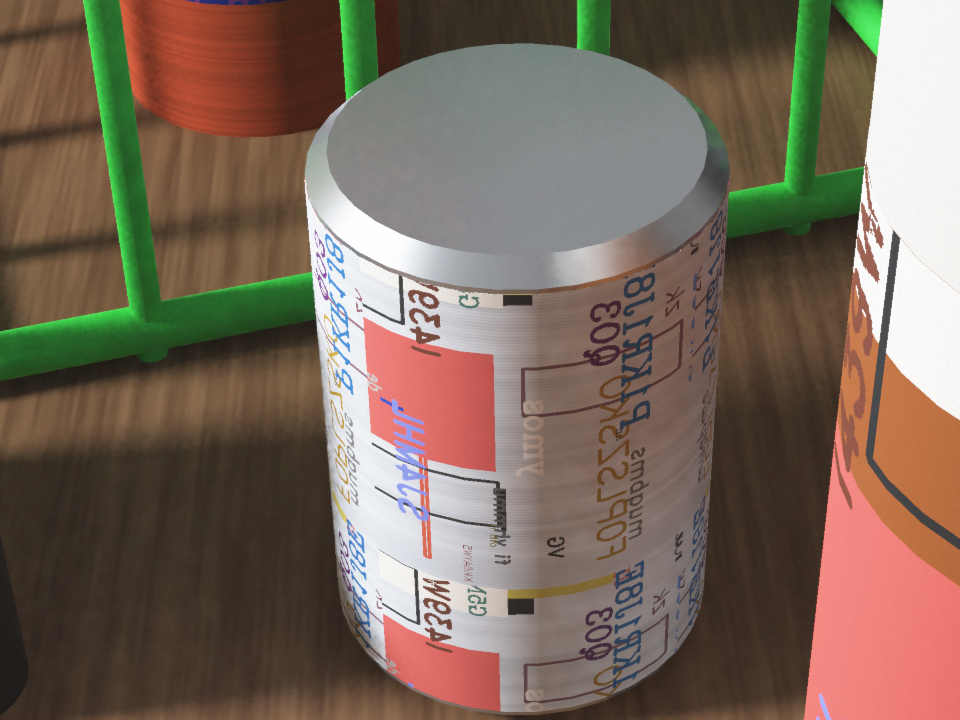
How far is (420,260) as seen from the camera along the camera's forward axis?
36.1 centimetres

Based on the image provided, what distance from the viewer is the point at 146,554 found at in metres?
0.463

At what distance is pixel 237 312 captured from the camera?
51.0 cm

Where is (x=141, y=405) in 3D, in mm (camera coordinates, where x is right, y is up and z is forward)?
(-77, -10, 501)

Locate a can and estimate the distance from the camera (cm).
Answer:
(519, 369), 36.7 cm

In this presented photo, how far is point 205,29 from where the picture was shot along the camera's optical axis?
0.566m

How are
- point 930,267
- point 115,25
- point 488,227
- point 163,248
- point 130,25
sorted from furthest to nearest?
1. point 130,25
2. point 163,248
3. point 115,25
4. point 488,227
5. point 930,267

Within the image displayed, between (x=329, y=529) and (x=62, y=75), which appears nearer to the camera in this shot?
(x=329, y=529)

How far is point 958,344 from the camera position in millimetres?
278

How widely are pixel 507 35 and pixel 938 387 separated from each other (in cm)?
35.6

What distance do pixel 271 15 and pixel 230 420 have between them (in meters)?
0.122

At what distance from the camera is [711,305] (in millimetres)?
386

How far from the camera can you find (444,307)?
362 millimetres

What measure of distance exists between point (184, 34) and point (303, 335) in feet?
0.325

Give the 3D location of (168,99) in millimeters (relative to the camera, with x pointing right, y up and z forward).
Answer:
(-83, 69, 587)

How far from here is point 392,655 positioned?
16.73 inches

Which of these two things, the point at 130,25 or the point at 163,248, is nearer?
the point at 163,248

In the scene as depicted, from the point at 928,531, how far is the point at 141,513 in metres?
0.219
